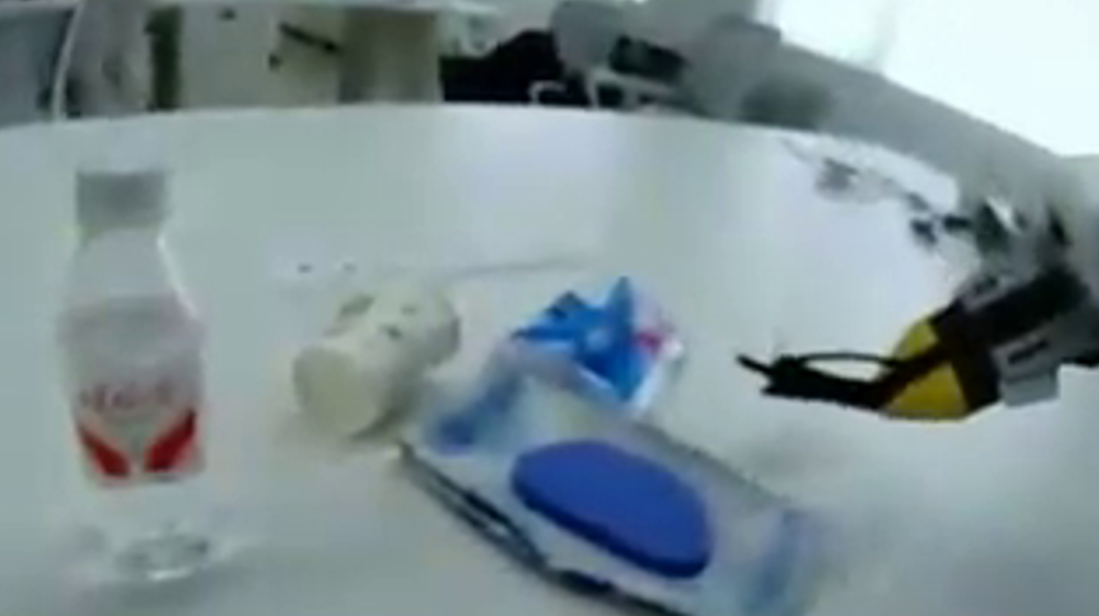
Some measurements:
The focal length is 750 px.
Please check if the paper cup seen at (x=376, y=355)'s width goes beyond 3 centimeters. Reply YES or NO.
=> YES
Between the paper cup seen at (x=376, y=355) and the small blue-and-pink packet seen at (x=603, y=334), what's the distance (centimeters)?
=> about 18.2 centimeters
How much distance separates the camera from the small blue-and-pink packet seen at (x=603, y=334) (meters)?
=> about 0.500 meters
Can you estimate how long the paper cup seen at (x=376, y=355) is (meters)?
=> about 0.103 meters
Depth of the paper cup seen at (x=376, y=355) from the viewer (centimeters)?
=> about 38.7 centimeters
